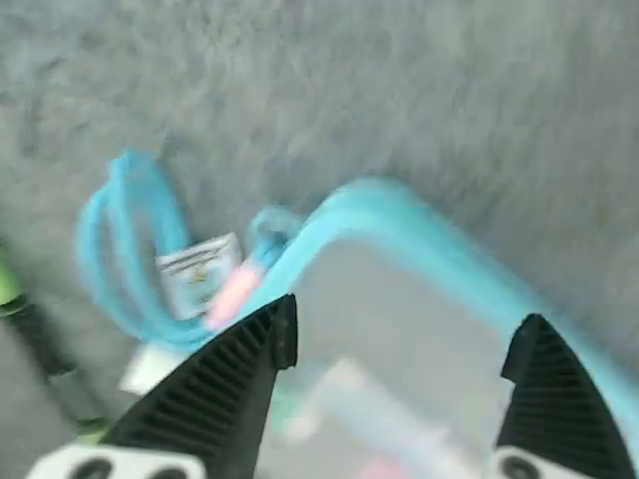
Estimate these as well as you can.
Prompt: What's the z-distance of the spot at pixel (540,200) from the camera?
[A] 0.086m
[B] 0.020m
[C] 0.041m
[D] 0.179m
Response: [D] 0.179m

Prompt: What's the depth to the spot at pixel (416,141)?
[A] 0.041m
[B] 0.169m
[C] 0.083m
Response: [B] 0.169m

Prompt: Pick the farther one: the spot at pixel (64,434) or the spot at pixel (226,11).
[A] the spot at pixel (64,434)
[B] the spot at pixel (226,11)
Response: [A] the spot at pixel (64,434)

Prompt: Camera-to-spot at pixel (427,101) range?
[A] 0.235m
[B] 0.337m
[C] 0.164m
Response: [C] 0.164m

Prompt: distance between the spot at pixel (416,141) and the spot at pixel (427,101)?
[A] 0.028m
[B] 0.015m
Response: [B] 0.015m

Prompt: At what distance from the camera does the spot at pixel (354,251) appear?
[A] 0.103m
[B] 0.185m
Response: [B] 0.185m

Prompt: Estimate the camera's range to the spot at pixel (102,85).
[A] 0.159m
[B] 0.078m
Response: [A] 0.159m

